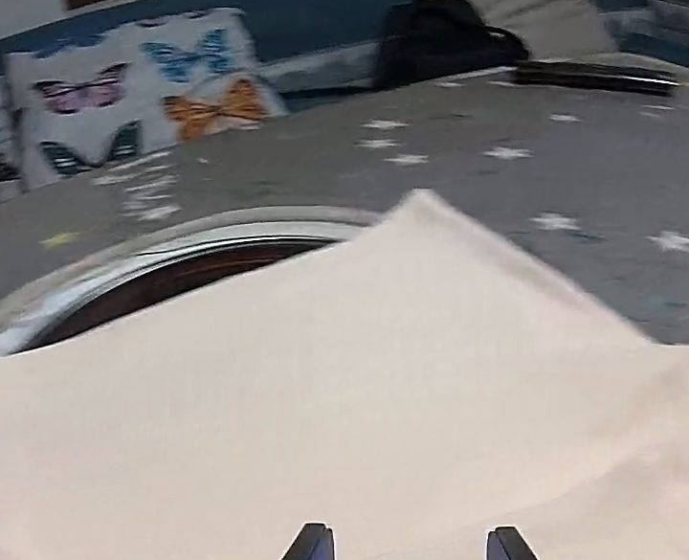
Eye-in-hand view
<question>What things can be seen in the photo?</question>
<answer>Cream fabric, grey star-patterned cloth, butterfly-print cushion, round object with a pale rim, dark bag-like item, long black object, gripper tips</answer>
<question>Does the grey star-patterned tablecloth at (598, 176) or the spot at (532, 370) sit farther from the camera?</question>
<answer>The grey star-patterned tablecloth at (598, 176) sits farther back.</answer>
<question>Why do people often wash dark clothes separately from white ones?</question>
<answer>So the dye doesn't stain the whites</answer>
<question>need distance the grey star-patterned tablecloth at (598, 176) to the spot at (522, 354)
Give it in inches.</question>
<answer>It's about 8.5 inches.</answer>
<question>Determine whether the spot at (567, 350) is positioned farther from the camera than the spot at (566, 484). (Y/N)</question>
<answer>Y</answer>
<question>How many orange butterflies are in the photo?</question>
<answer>One</answer>
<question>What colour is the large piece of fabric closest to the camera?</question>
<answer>Cream</answer>
